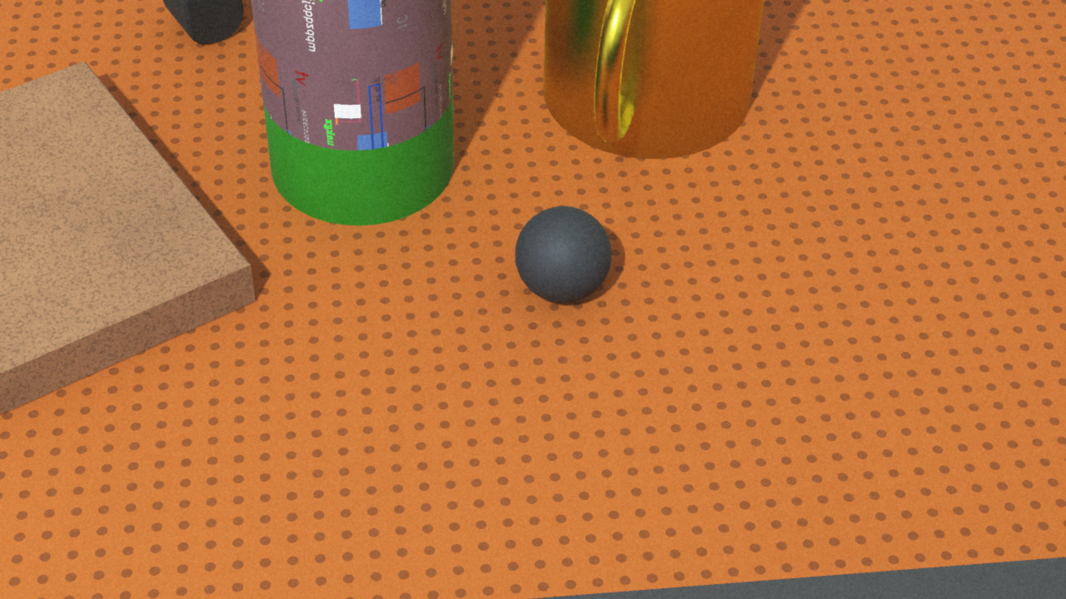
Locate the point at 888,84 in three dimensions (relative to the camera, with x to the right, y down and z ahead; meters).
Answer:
(0.156, -0.095, 0.800)

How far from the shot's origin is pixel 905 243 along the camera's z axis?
2.392ft

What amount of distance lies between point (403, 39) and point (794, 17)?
0.768 feet

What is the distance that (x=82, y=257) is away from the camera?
685 mm

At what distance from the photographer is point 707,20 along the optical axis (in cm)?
71.5

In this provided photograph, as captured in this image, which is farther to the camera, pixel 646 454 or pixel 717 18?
pixel 717 18

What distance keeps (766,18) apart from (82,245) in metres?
0.33

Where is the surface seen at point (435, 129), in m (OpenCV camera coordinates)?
(-0.038, -0.067, 0.718)

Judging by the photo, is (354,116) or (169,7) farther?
(169,7)

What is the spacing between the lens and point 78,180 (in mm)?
715

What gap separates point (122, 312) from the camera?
66.6 centimetres

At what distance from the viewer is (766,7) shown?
2.748ft

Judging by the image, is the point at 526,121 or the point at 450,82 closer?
the point at 450,82

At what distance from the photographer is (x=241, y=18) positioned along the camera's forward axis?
81.0 cm

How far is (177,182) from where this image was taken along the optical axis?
715 millimetres

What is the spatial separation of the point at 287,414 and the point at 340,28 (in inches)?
5.57

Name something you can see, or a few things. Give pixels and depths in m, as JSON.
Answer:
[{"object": "ball", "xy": [563, 254], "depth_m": 0.676}]

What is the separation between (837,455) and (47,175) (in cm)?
32.4
